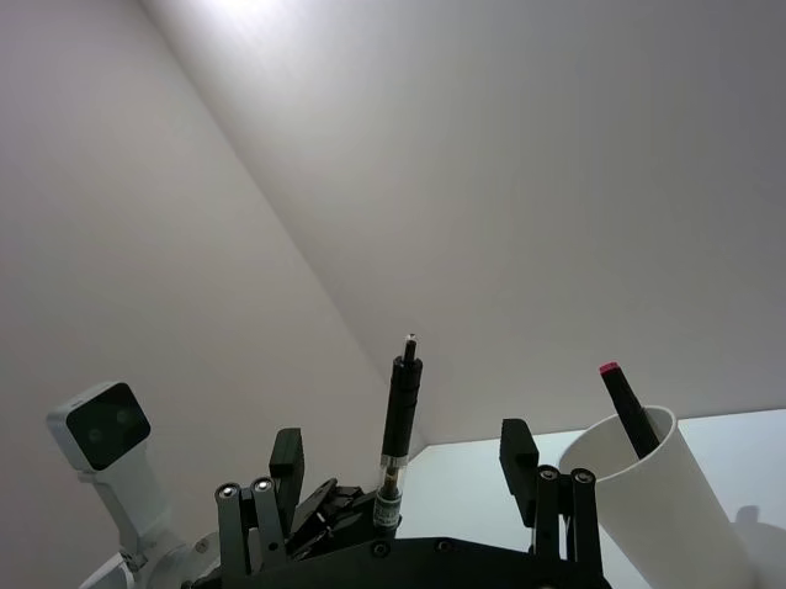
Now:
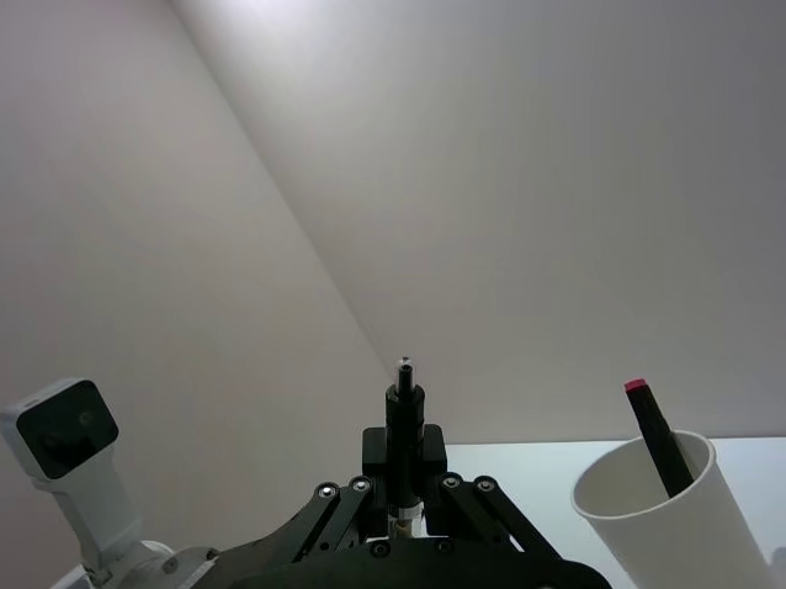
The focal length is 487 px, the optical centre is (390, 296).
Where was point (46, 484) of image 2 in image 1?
[90, 476]
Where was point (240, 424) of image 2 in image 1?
[241, 431]
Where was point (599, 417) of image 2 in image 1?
[583, 404]
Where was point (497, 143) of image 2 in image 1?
[476, 153]
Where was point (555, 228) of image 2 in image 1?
[533, 230]
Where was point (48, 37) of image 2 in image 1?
[42, 64]
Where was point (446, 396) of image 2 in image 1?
[439, 394]
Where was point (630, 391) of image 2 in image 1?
[604, 373]
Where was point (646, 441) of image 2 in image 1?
[620, 418]
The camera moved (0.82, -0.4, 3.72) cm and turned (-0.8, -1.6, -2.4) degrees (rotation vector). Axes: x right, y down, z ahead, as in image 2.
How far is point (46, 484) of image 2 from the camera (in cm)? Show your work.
Same point in image 1: (90, 476)
Lens distortion: small
Without the rotation = (90, 476) rotated by (0.8, 1.6, 2.4) degrees = (103, 453)
Parallax in x = 103 - 46 = 57 px
Pixels from centre = 103 - 390 = -287 px
Depth = (focal length * move right - pixels from centre * move ahead) / parallax = (487 * 0.82 - (-287) * 3.72) / 57 = (399.34 - (-1067.64)) / 57 = 1466.98 / 57 = 25.7 cm
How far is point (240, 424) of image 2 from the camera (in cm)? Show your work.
Same point in image 1: (241, 431)
Lens distortion: small
Without the rotation = (241, 431) rotated by (0.8, 1.6, 2.4) degrees = (251, 417)
Parallax in x = 251 - 240 = 11 px
Pixels from centre = 251 - 390 = -139 px
Depth = (focal length * move right - pixels from centre * move ahead) / parallax = (487 * 0.82 - (-139) * 3.72) / 11 = (399.34 - (-517.08)) / 11 = 916.42 / 11 = 83.3 cm
